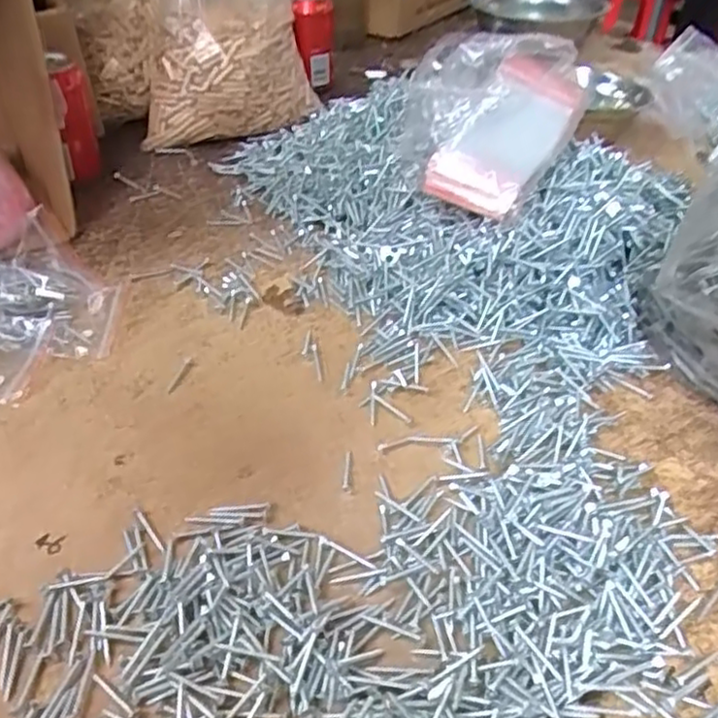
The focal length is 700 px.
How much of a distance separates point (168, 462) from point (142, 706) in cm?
14.6

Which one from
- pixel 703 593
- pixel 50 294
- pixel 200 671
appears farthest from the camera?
pixel 50 294

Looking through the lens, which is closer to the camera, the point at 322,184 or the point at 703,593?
the point at 703,593

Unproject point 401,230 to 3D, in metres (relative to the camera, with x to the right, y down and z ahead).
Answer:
(0.036, -0.110, 0.594)

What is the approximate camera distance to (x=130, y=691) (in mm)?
317

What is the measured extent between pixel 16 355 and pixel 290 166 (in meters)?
0.343

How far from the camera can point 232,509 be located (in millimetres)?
397

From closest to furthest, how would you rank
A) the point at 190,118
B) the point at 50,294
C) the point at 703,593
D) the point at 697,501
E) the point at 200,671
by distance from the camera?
the point at 200,671
the point at 703,593
the point at 697,501
the point at 50,294
the point at 190,118

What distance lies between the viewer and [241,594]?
1.159 ft

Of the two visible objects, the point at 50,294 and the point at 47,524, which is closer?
the point at 47,524

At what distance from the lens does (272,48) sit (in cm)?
78.7

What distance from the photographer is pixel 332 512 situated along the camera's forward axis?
398mm

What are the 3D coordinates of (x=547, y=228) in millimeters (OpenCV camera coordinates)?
(150, -104, 552)

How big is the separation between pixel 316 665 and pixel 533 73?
0.505m

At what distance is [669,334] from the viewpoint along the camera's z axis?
502mm

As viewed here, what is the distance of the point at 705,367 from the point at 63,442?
0.428 meters

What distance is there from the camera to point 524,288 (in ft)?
1.736

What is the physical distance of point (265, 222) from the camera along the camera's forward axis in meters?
0.655

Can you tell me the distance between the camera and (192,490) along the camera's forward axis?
0.408 meters

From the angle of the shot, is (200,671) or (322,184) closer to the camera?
(200,671)

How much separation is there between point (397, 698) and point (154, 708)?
0.359 ft

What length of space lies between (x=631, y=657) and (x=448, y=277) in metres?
0.294

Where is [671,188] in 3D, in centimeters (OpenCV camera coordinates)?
(27.7, -15.1, 61.7)
